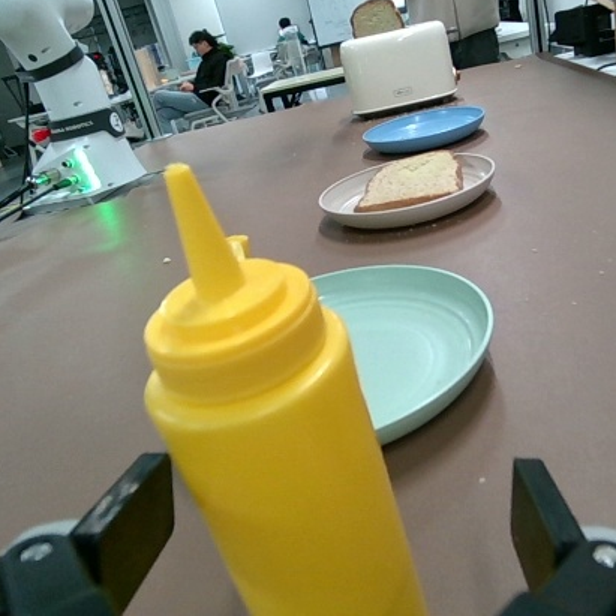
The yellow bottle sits 4 inches from the camera.
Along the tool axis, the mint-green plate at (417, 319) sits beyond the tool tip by 9 inches.
